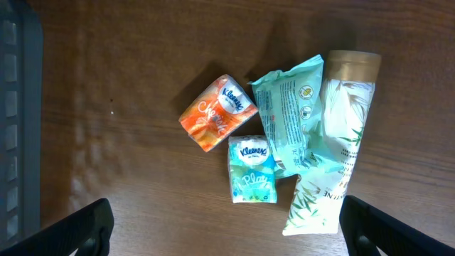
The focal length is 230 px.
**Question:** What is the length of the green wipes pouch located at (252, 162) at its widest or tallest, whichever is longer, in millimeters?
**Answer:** 76 mm

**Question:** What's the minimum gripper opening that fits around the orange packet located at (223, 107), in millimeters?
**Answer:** 53 mm

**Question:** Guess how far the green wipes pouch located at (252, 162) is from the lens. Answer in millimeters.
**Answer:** 253 mm

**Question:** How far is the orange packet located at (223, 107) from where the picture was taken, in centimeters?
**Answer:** 24.9 cm

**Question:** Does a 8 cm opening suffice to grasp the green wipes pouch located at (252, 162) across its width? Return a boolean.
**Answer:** true

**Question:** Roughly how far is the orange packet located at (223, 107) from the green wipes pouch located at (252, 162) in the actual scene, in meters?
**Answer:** 0.067 m

